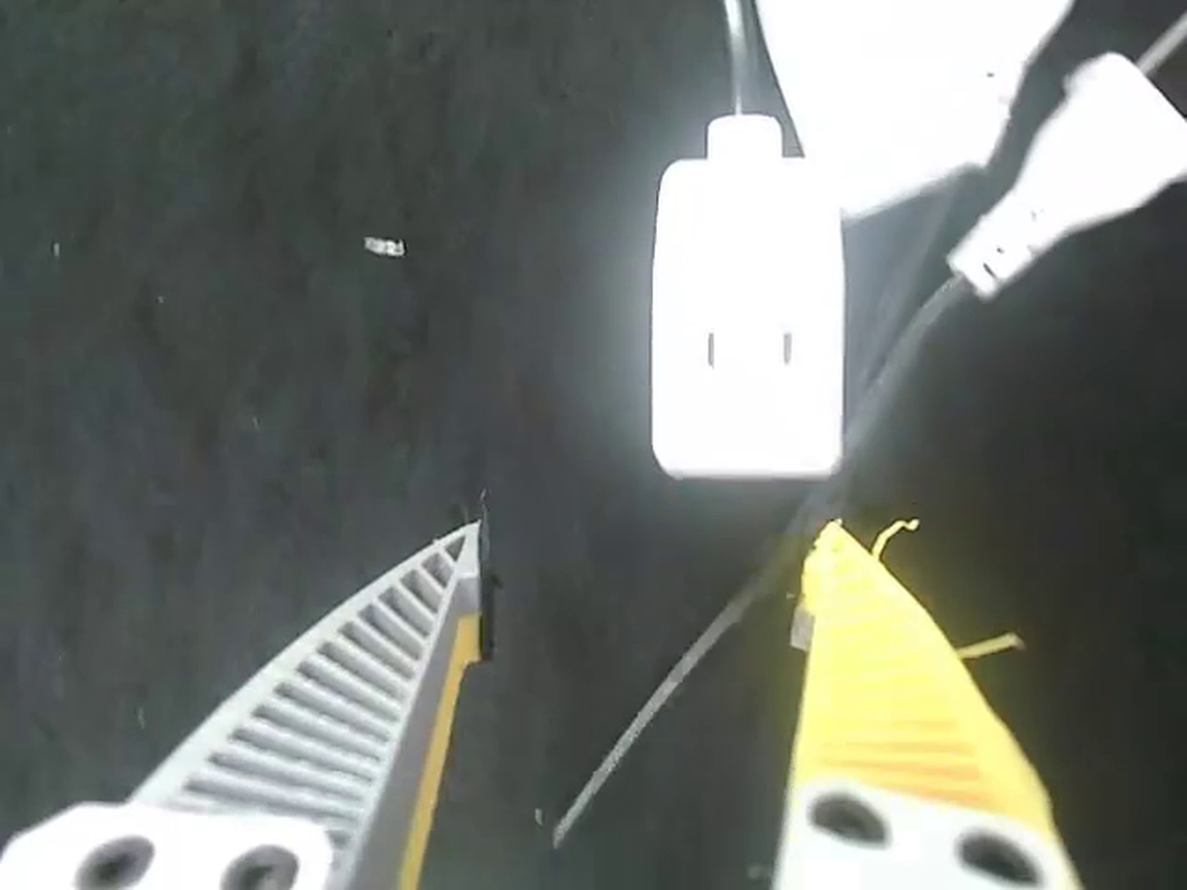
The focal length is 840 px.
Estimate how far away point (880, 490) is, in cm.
14.3
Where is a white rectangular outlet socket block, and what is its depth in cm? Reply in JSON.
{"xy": [748, 286], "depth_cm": 14.0}
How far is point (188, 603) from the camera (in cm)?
16.5
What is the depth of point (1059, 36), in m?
0.14
